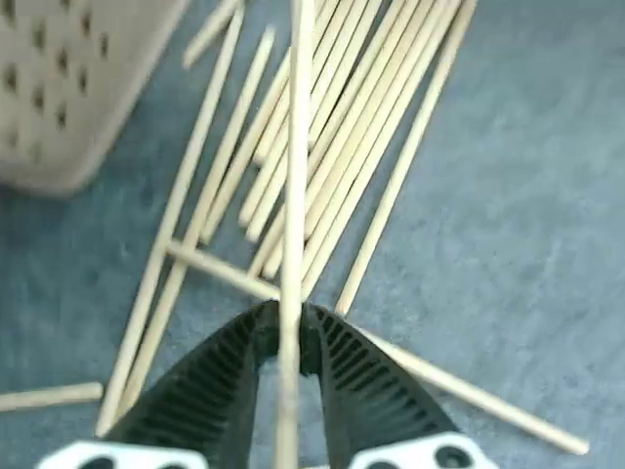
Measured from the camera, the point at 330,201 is 7.9 in away.
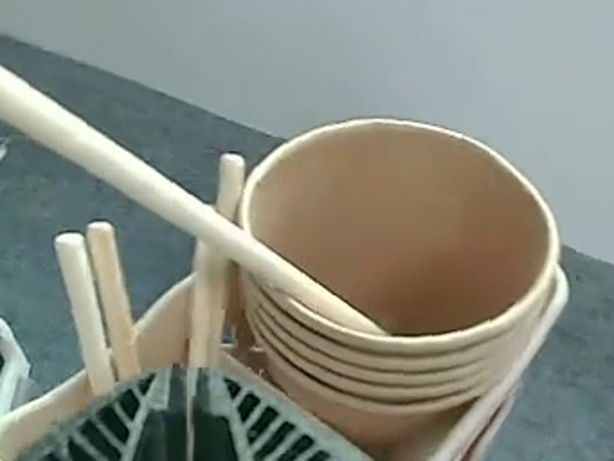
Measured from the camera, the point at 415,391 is 7.4 in away.
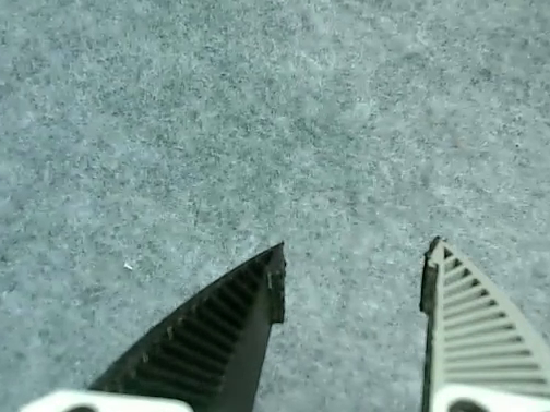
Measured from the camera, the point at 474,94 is 6.5 in away.
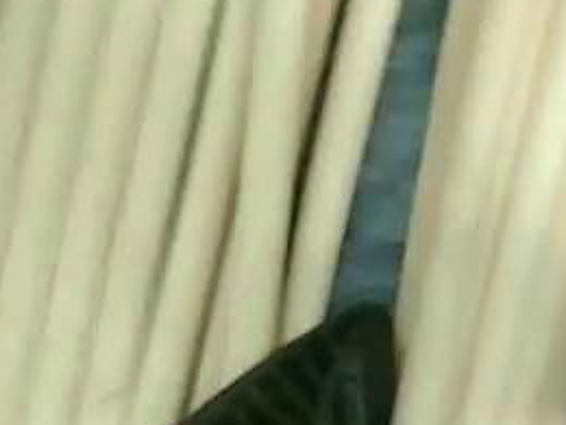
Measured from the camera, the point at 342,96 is 4.7 in away.
